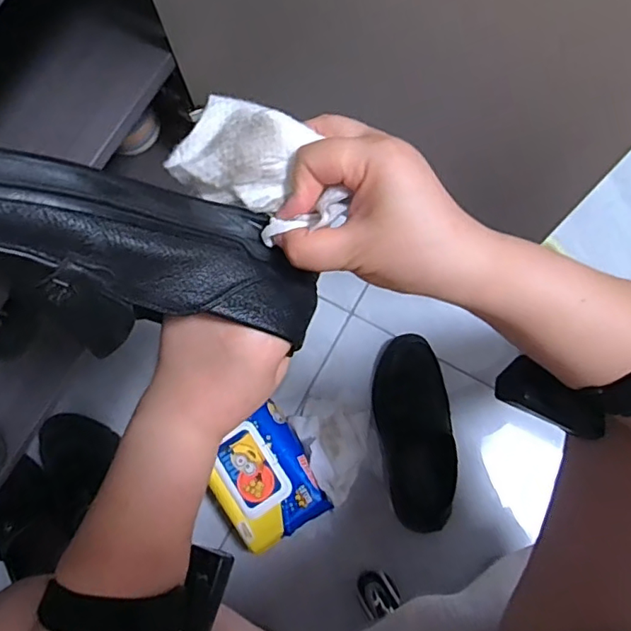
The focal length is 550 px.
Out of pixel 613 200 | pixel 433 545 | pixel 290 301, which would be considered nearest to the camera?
pixel 290 301

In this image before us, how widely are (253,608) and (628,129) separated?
685mm

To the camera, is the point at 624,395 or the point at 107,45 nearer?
the point at 624,395

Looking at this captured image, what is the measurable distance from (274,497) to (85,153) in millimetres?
459

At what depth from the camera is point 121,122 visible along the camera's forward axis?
21.09 inches

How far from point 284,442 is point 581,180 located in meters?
0.47

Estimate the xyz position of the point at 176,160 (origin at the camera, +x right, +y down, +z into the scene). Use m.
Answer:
(-0.075, -0.083, 0.294)

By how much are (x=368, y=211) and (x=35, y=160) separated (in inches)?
6.17

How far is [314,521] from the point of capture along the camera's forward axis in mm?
755

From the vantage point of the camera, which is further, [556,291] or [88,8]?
[88,8]

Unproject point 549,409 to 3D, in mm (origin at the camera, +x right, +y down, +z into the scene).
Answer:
(148, 59, 346)

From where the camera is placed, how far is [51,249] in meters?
0.26

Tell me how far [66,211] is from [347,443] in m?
0.59

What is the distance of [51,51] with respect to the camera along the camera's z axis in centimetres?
53.9

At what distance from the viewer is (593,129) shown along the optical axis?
442mm

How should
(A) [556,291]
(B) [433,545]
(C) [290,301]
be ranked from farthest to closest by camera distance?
(B) [433,545] > (C) [290,301] > (A) [556,291]

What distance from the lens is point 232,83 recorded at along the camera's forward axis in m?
0.57

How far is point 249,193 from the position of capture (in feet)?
0.99

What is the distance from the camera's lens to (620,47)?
38.7 cm

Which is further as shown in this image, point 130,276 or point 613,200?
point 613,200

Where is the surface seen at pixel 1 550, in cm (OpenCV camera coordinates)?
(-40.5, 30.3, 70.4)

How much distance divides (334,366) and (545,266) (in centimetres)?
55.0

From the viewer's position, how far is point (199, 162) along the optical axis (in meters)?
0.28
